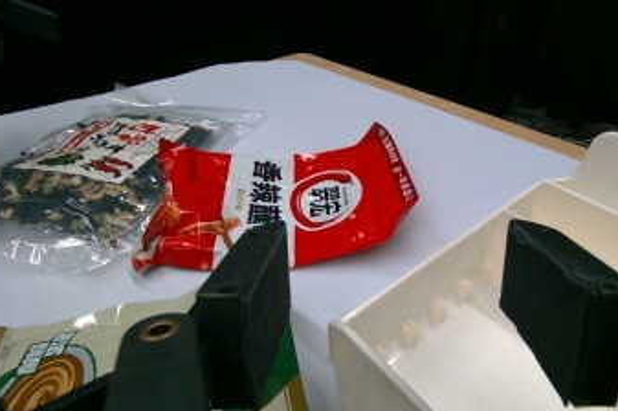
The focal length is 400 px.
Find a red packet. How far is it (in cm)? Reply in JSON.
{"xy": [340, 191], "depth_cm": 34.9}
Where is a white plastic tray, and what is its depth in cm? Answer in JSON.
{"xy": [442, 378], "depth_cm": 21.8}
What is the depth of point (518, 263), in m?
0.090
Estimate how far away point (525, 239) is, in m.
0.089
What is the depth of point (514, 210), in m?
0.266
